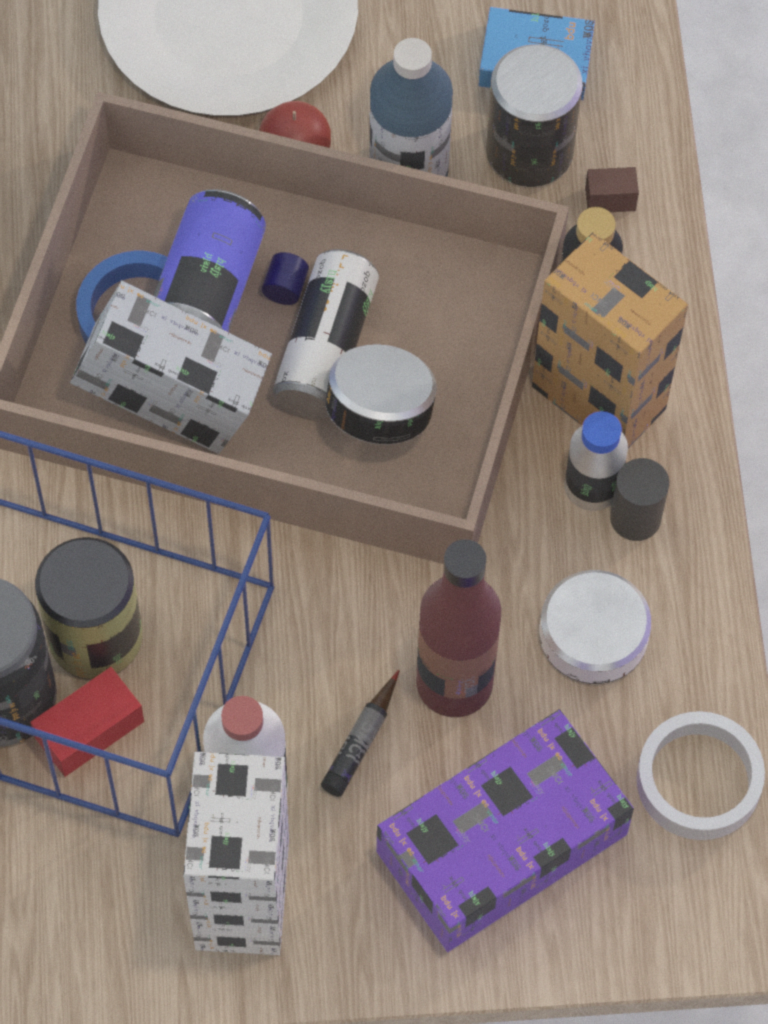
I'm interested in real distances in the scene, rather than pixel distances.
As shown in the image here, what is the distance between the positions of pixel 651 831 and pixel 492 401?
382 millimetres

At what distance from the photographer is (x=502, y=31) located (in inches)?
98.83

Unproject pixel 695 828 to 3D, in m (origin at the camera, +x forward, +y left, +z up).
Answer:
(2.210, -0.234, -0.237)

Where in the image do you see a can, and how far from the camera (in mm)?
(89, 607), 2188 mm

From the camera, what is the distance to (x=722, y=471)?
236.4 cm

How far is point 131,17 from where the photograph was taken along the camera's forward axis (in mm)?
2532

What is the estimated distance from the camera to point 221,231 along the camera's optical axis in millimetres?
2351

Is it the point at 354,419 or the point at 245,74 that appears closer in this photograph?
the point at 354,419

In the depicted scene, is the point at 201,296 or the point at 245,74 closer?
the point at 201,296

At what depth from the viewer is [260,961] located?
2.19 metres

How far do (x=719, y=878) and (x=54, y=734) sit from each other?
0.51m

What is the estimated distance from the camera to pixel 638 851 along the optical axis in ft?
7.31

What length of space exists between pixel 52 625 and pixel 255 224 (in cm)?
38.7

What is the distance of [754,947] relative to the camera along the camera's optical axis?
2.20 meters

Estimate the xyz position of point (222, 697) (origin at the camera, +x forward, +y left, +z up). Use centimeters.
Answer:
(224.8, 12.3, -14.1)

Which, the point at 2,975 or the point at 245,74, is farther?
the point at 245,74

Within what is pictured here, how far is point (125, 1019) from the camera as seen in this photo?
2167 millimetres

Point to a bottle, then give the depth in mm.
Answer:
(458,634), 2136 mm

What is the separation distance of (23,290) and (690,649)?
59.8 cm
